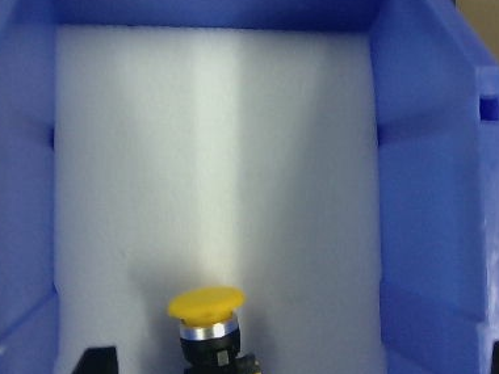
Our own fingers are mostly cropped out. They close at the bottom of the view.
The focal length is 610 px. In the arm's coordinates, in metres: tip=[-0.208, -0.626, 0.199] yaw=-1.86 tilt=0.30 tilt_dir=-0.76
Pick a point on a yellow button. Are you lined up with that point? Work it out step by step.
Yellow button: at (202, 307)
Going straight down, the gripper lands at: (243, 302)
Offset right in the image ≈ -0.020 m
Offset up in the image ≈ -0.001 m
Image right, in the arm's axes = (cos(yaw), sin(yaw)) = (cos(-1.86), sin(-1.86)) = (-0.285, -0.958)
Image up, in the arm's axes = (-sin(yaw), cos(yaw)) = (0.958, -0.285)
Move = offset right × image right + offset up × image up = -0.020 × (-0.285, -0.958) + (-0.001) × (0.958, -0.285) = (0.005, 0.019) m
Target = tip + move = (-0.208, -0.626) + (0.005, 0.019) = (-0.203, -0.607) m
Length of the move = √(0.005² + 0.019²) = 0.01965 m
Lined up (within 0.02 m)? 0.01965 < 0.02, so yes
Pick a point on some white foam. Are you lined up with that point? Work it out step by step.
White foam: at (217, 150)
Going straight down, the gripper lands at: (243, 302)
Offset right in the image ≈ -0.010 m
Offset up in the image ≈ 0.077 m
Image right, in the arm's axes = (cos(yaw), sin(yaw)) = (cos(-1.86), sin(-1.86)) = (-0.285, -0.958)
Image up, in the arm's axes = (-sin(yaw), cos(yaw)) = (0.958, -0.285)
Move = offset right × image right + offset up × image up = -0.010 × (-0.285, -0.958) + 0.077 × (0.958, -0.285) = (0.077, -0.012) m
Target = tip + move = (-0.208, -0.626) + (0.077, -0.012) = (-0.131, -0.638) m
Length of the move = √(0.077² + (-0.012)²) = 0.078 m
Lined up (within 0.02 m)? 0.078 ≥ 0.02, so no
